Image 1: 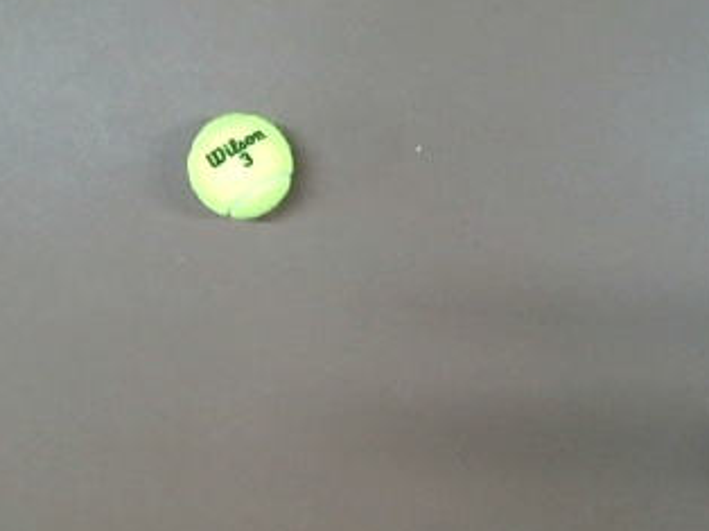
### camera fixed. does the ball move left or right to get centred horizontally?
right

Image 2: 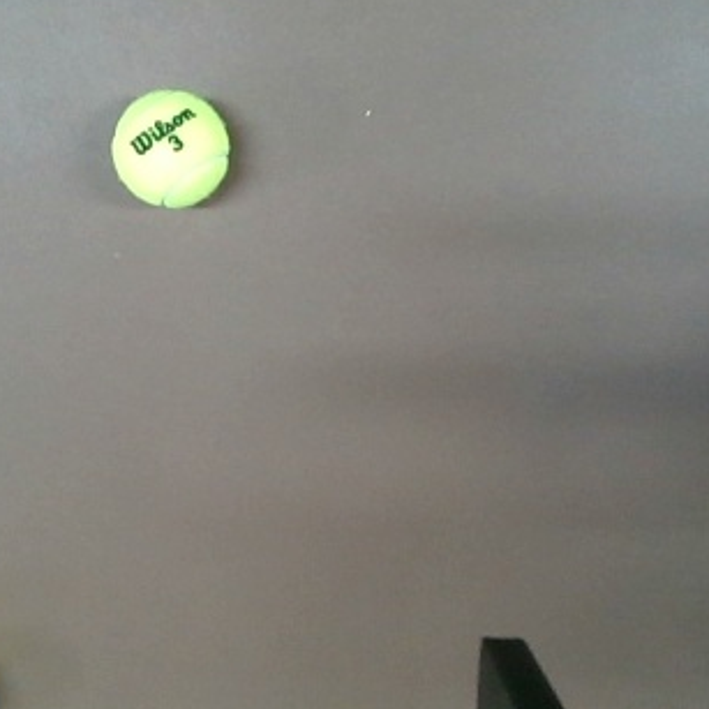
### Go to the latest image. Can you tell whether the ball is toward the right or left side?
left

